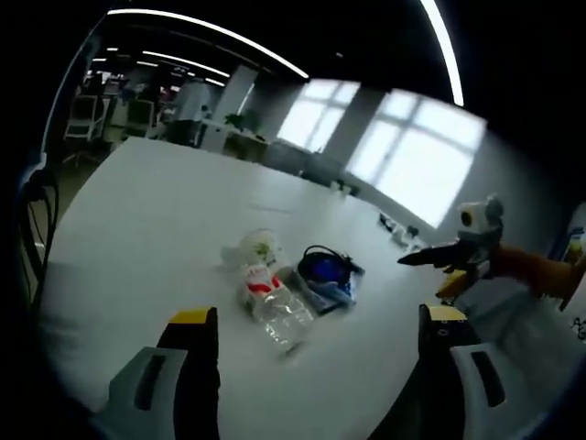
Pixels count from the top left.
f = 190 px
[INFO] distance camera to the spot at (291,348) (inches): 8.6
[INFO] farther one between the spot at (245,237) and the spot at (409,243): spot at (409,243)
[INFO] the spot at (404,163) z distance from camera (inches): 98.0
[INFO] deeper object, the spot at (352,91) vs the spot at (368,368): spot at (352,91)
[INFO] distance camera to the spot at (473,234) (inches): 8.9
